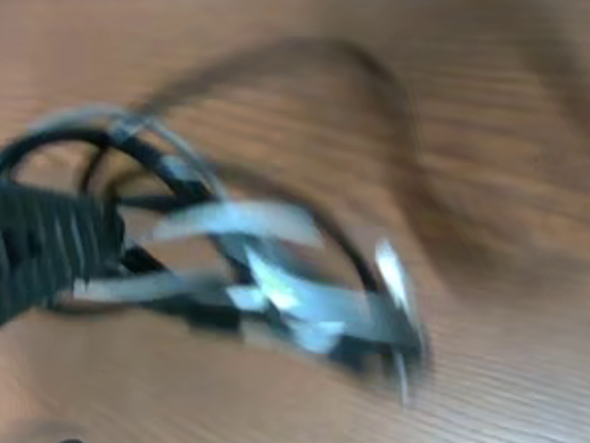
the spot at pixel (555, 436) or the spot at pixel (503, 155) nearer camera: spot at pixel (555, 436)
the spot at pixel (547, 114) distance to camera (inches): 11.9
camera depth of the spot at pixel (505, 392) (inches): 11.3
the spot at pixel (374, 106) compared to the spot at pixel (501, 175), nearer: spot at pixel (501, 175)
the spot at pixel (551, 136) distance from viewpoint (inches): 11.7
